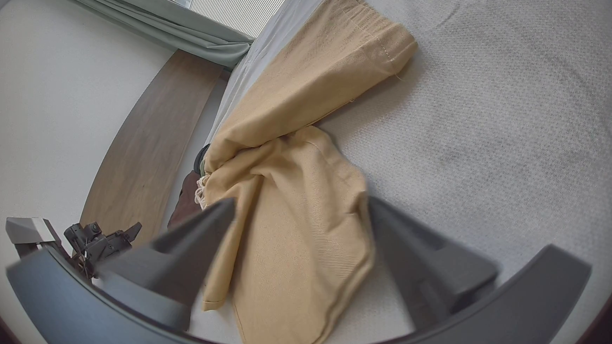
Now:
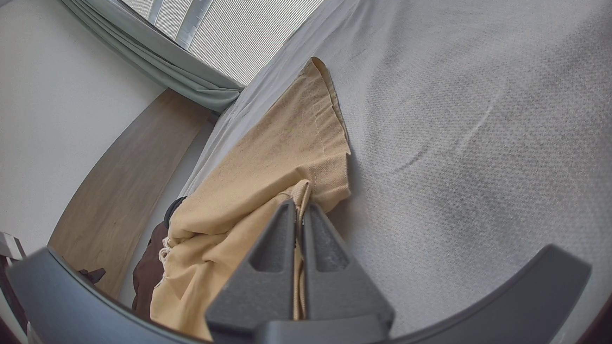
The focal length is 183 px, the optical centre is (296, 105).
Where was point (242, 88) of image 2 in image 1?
[252, 40]
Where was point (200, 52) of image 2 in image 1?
[206, 9]
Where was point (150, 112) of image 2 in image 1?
[163, 74]
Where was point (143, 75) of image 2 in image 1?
[150, 41]
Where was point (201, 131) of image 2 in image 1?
[215, 88]
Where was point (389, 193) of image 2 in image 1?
[437, 40]
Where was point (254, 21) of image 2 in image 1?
out of view
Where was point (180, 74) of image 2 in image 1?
[187, 33]
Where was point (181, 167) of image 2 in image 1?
[201, 124]
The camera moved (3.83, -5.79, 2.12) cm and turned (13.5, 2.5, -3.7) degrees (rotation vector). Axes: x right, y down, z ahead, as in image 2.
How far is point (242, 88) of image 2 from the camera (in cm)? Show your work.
Same point in image 1: (252, 40)
Lens distortion: small
With the camera's turn undone = (252, 40) rotated by (-13.5, -2.5, 3.7) degrees = (249, 82)
Parallax in x = 249 - 242 = 7 px, too small to triangulate
Estimated depth ≈ 125.7 cm
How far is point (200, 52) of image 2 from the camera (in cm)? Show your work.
Same point in image 1: (206, 9)
Lens distortion: too large to triangulate
Estimated depth ≈ 117.3 cm
